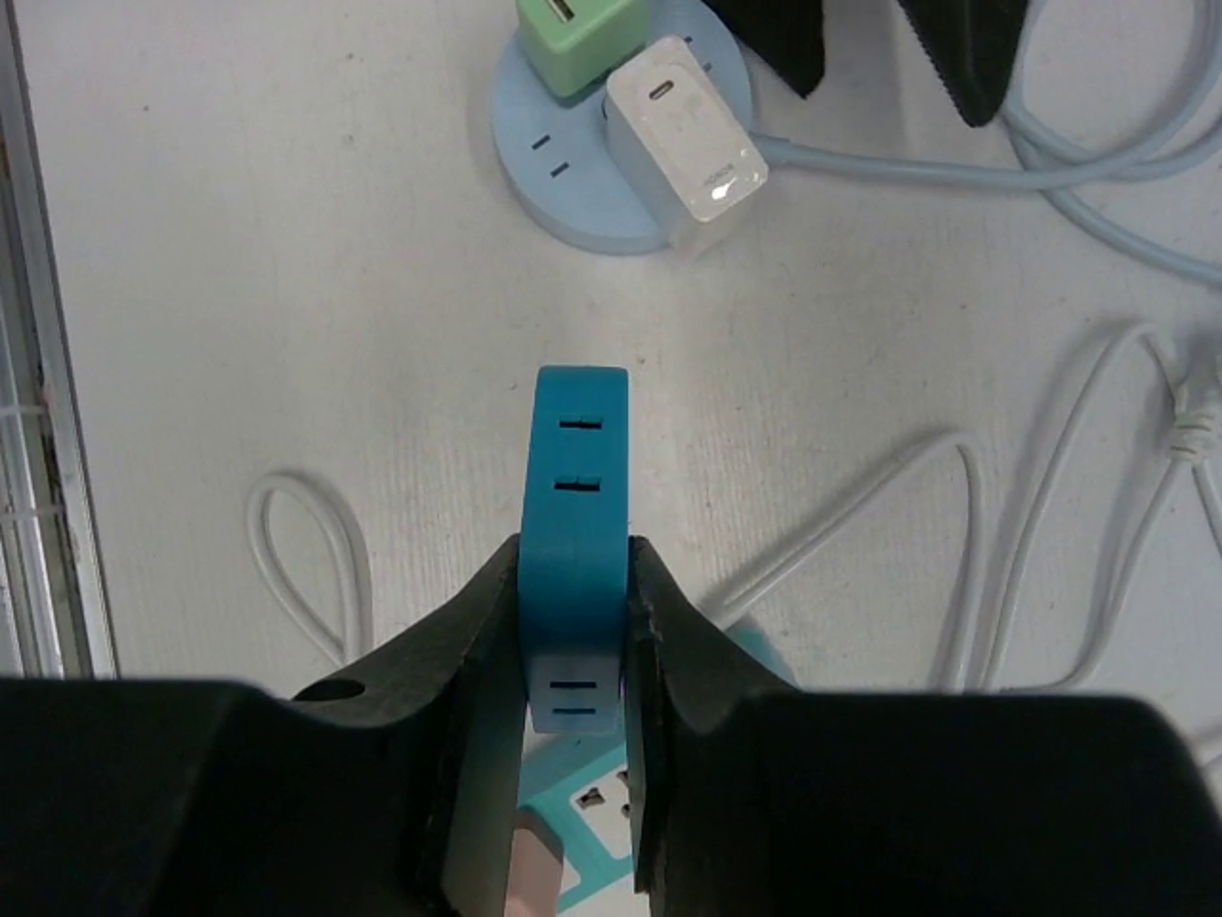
> What is the length of the blue strip seen at (575, 507) at its widest or tallest, whichever is longer (centimeters)?
about 6.6 centimetres
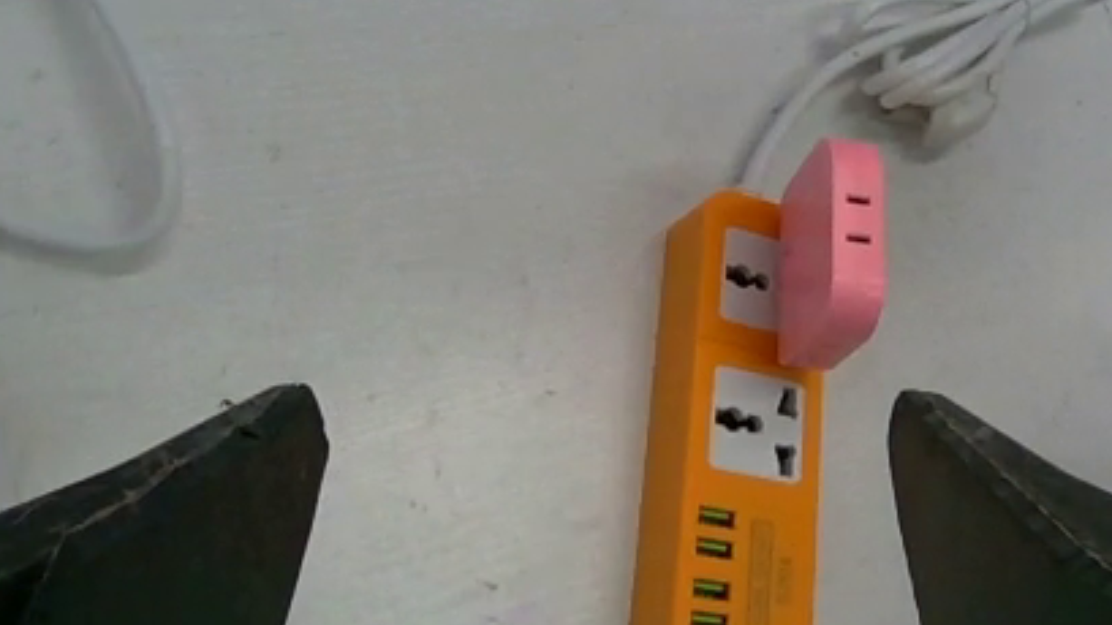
> What is the length of the pink plug adapter seen at (833, 205) at its widest or tallest, whichever is longer (centimeters)?
about 7.0 centimetres
